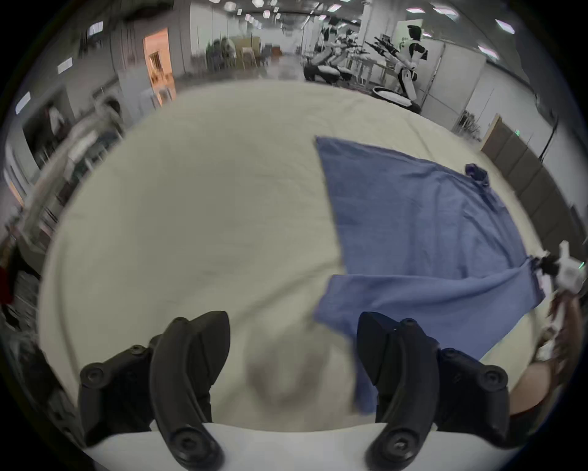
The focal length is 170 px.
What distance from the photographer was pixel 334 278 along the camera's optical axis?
152 millimetres

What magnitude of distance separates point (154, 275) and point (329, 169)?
0.254 meters

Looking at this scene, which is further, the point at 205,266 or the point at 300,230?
the point at 300,230

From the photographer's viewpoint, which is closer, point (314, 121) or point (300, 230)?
point (300, 230)

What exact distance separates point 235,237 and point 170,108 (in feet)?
2.172

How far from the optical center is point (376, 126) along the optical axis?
1.195 feet

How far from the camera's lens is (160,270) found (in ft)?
0.467

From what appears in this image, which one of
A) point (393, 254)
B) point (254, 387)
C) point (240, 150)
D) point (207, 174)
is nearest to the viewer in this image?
point (254, 387)

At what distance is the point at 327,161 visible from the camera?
0.242 m

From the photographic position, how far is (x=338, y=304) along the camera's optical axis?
0.458ft

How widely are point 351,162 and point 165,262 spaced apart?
0.931 feet

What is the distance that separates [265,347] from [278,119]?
1.281ft

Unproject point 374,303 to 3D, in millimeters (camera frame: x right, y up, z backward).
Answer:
(73, -61, -141)

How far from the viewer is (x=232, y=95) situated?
432mm

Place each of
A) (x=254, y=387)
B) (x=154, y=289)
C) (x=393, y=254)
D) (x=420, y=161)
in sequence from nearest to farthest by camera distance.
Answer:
(x=254, y=387)
(x=154, y=289)
(x=393, y=254)
(x=420, y=161)

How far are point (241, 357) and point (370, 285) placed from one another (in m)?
0.129

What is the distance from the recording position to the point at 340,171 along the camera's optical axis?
0.762 feet

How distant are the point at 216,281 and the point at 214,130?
11.91 inches

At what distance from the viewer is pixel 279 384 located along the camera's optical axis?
10.4 cm

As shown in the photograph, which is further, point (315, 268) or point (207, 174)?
point (207, 174)

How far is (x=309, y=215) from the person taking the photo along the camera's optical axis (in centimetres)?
18.8

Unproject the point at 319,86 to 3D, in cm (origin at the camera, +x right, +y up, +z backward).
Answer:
(11.0, 64.9, -57.0)

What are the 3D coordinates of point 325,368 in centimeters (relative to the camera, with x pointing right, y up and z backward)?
(2.5, -10.6, -11.2)
